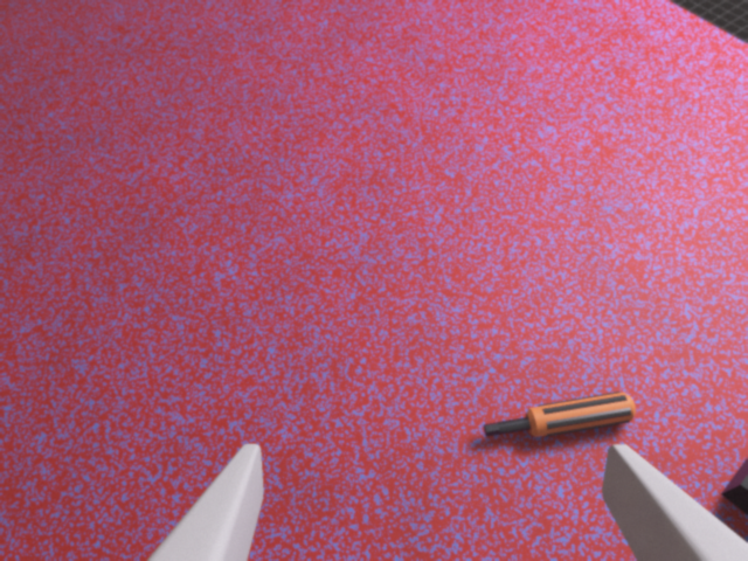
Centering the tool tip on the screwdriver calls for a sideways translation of 12.3cm right.
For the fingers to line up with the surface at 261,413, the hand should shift 9.9cm left.
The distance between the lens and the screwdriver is 40.2cm.
